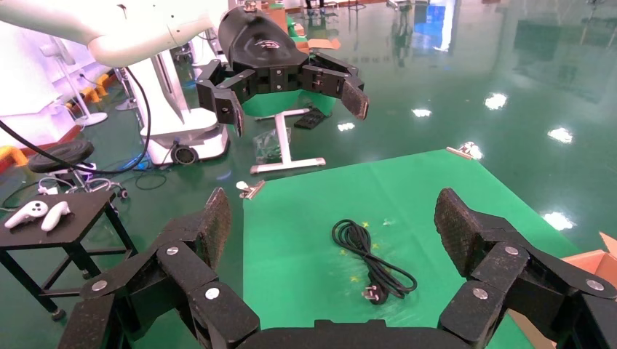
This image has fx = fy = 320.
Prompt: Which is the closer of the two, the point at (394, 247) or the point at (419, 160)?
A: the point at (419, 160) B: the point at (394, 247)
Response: B

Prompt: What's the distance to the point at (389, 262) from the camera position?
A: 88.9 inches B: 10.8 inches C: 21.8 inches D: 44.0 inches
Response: C

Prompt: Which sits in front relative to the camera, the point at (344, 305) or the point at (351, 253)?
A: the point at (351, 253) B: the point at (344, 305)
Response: B

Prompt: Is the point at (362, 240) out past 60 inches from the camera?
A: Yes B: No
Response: B

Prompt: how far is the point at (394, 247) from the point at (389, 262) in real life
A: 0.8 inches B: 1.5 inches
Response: B

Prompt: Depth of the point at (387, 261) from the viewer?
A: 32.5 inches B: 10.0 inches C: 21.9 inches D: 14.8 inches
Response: C

